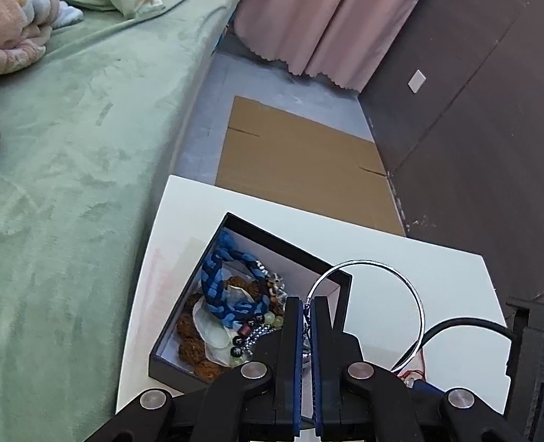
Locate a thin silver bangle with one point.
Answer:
[407,283]

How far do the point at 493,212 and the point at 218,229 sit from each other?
825 millimetres

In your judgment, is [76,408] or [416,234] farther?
[416,234]

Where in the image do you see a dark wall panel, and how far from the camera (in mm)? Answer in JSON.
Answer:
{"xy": [537, 146], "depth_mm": 611}

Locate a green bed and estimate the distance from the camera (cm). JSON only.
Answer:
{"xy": [38, 198], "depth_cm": 23.1}

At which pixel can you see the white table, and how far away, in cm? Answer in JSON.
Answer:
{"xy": [433, 272], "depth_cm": 35.2}

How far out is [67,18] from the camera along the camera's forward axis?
0.41 m

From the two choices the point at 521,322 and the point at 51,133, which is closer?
the point at 521,322

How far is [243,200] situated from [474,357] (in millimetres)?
309

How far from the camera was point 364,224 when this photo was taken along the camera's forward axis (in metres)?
1.05

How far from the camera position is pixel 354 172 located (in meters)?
1.22

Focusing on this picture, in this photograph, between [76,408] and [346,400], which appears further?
[76,408]

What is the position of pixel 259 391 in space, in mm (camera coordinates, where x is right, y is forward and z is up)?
(-4, 71, -42)

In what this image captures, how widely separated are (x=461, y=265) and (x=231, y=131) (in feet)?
2.99

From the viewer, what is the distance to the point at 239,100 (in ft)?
4.11

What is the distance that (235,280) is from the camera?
23.9cm

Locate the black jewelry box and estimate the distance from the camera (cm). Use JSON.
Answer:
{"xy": [175, 354], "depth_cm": 19.5}

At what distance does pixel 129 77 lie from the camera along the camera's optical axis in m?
0.38

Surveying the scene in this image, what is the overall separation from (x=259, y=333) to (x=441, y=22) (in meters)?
1.45

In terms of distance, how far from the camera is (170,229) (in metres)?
0.27

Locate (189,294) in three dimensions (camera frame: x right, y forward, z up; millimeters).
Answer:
(-52, 194, -46)

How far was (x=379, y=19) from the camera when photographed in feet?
4.09
